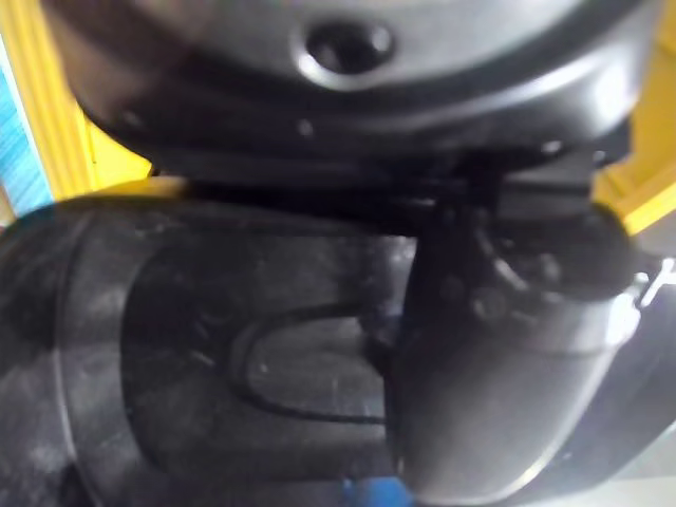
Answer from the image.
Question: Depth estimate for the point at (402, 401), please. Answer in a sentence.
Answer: It's 63 mm away.

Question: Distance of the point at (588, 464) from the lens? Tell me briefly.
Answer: Roughly 156 mm from the viewpoint.

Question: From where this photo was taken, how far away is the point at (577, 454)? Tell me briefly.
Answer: Somewhere near 158 mm.

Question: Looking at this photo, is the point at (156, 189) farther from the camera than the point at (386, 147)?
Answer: Yep.

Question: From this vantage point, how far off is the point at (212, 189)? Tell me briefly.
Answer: 67 mm or so.

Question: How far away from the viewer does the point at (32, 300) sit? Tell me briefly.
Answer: Around 69 mm.

